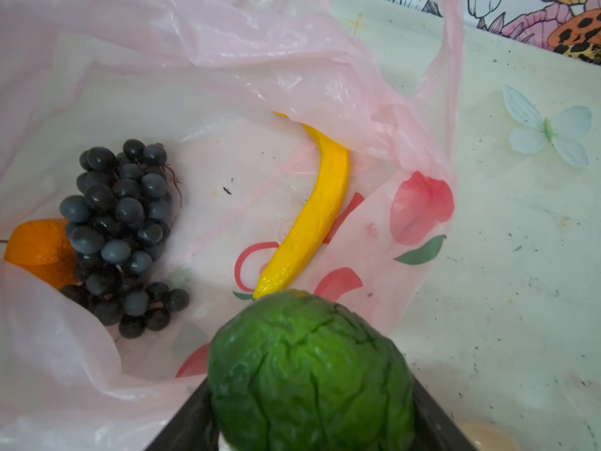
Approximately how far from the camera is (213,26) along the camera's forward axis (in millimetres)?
141

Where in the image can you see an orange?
(40,250)

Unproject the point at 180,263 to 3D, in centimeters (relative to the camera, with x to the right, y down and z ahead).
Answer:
(-10.9, 3.3, 23.4)

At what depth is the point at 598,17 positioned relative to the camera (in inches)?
11.82

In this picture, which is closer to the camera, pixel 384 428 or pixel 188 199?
pixel 384 428

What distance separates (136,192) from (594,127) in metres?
0.48

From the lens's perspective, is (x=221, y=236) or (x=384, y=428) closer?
(x=384, y=428)

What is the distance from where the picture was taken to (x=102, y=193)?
18.5 cm

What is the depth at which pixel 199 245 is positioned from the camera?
240 mm

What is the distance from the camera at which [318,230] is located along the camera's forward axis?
0.709 ft

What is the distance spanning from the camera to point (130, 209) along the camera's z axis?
0.19m

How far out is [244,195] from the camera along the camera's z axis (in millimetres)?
255

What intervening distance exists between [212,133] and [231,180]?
0.06 m

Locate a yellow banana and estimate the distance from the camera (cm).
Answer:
[319,207], 22.0 cm

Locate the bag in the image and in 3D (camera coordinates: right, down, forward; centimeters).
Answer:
(229,59), at (-3.9, -8.5, 14.6)

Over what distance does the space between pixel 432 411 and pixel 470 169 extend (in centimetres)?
26.8

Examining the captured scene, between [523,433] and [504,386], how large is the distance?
0.04 meters

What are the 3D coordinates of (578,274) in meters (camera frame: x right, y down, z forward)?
(0.270, 0.044, 0.233)

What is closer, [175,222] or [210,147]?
[175,222]

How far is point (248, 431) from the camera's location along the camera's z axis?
61 millimetres

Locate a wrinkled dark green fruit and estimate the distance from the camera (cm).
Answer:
(308, 371), 6.2 cm
